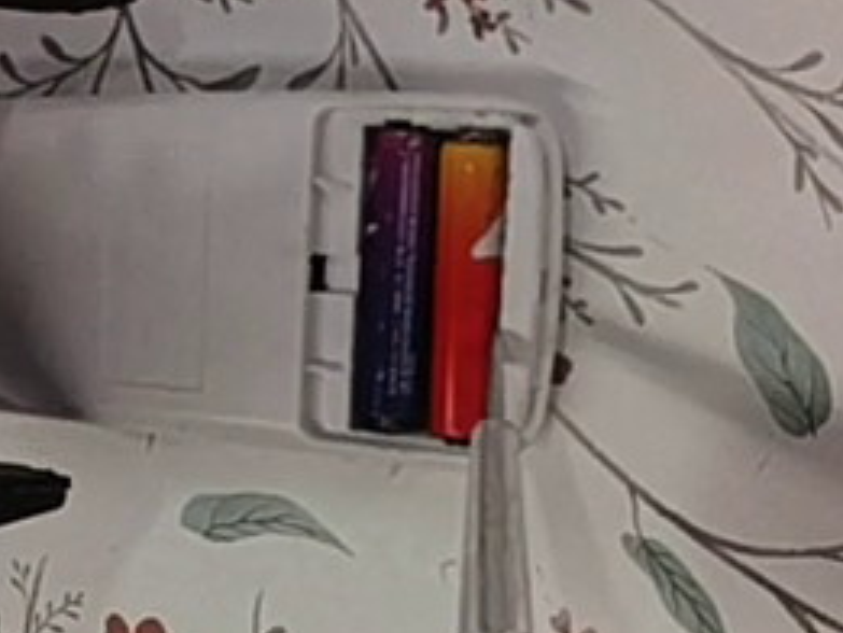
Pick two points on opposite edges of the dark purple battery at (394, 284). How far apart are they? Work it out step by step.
Physical size ~ 4.4 cm
Endpoints: (389, 431), (400, 128)
Size in the image = sqrt((400 - 389)**2 + (431 - 128)**2) = 303 px
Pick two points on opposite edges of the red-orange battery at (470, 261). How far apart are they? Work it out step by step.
Physical size ~ 4.4 cm
Endpoints: (462, 441), (476, 134)
Size in the image = sqrt((476 - 462)**2 + (441 - 134)**2) = 307 px
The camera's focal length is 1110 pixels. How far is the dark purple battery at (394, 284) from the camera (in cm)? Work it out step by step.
Distance from the camera = focal length * physical size / size in the image = 1110 * 4.4 / 303 = 16.1 cm
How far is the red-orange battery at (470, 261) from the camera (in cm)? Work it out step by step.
Distance from the camera = focal length * physical size / size in the image = 1110 * 4.4 / 307 = 15.9 cm
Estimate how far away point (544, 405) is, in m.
0.164
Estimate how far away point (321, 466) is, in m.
0.179
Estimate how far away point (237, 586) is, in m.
0.186
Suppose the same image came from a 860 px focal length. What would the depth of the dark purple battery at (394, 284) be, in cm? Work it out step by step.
Distance from the camera = focal length * physical size / size in the image = 860 * 4.4 / 303 = 12.5 cm
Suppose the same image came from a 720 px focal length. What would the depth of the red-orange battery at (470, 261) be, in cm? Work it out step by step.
Distance from the camera = focal length * physical size / size in the image = 720 * 4.4 / 307 = 10.3 cm
